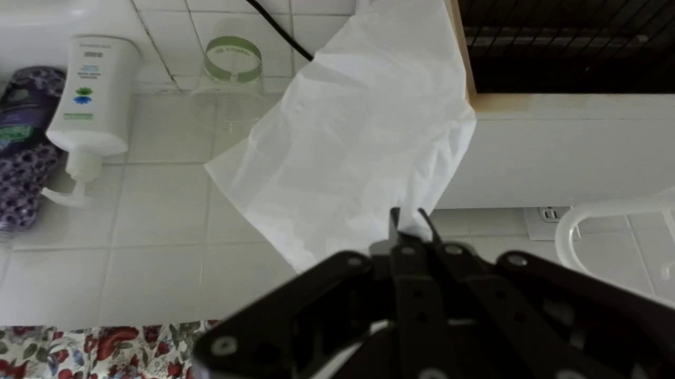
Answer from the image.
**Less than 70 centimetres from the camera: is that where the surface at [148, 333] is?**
yes

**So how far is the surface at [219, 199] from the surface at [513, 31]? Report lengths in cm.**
39.9 centimetres

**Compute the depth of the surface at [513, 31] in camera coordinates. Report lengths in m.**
0.421 metres

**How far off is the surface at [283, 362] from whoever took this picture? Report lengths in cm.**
8.7 centimetres

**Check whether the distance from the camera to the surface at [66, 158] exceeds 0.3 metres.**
yes

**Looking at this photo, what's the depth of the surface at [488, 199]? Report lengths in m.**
0.441 metres

